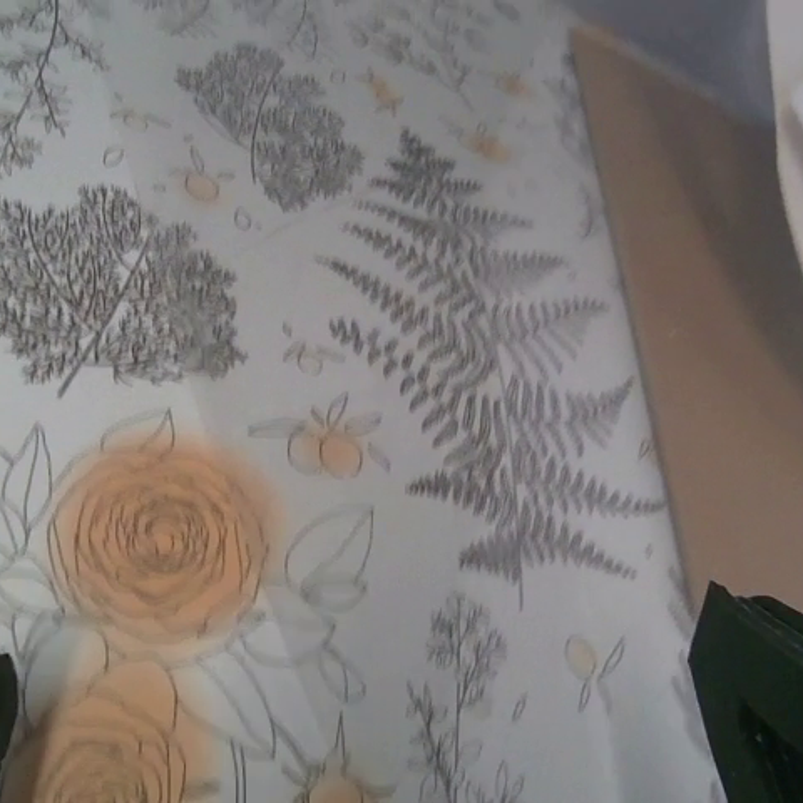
* **sideways move to the cardboard at [711, 335]:** right: 12.0 cm
* **the cardboard at [711, 335] camera range:** 24.0 cm
